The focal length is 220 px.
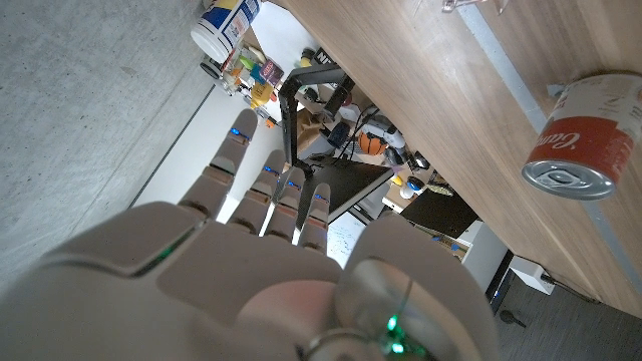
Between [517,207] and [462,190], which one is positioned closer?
[517,207]

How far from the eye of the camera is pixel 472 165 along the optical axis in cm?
48.8

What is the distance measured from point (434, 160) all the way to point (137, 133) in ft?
4.531

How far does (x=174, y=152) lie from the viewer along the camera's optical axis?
195.7 cm

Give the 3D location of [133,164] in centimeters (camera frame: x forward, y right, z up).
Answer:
(137.2, -112.8, 12.0)

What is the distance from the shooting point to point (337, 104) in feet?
1.809

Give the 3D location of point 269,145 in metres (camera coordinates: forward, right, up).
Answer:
(2.204, -0.470, 0.367)

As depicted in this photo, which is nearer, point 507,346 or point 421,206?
point 421,206

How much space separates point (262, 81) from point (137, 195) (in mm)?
1604

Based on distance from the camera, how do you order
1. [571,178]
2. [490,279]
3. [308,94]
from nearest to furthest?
[571,178]
[308,94]
[490,279]

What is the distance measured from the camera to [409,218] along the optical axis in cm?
101.4

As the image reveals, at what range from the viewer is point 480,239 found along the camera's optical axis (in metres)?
1.694

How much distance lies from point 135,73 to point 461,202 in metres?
1.329

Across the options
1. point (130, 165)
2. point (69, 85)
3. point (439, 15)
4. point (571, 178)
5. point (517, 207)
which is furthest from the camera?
point (130, 165)

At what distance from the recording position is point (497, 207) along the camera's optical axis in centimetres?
57.8

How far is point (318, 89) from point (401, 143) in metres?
0.429

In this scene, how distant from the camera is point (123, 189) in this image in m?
1.491

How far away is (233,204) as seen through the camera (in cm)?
215.6

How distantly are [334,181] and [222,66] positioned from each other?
60.3 centimetres

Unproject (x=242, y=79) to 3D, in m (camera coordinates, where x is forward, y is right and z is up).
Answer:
(1.172, -0.393, 0.518)

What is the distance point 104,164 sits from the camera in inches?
40.61

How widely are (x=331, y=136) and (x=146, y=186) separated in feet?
5.755
